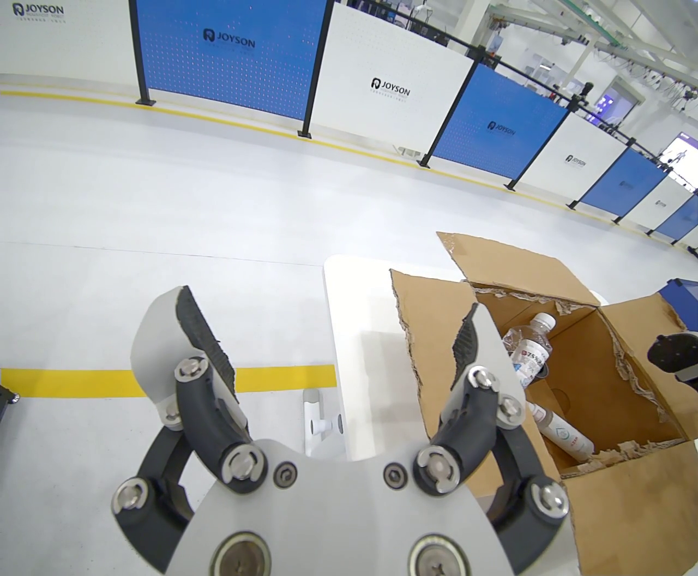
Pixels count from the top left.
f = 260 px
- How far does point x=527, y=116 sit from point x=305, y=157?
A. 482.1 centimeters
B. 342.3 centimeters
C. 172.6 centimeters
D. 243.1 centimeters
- D
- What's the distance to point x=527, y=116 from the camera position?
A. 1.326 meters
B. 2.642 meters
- B
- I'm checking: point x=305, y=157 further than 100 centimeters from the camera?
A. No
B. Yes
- B
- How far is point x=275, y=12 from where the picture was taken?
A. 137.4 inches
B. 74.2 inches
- B
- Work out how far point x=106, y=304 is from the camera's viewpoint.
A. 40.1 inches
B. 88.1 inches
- A
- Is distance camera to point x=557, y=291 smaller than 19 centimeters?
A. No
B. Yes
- A
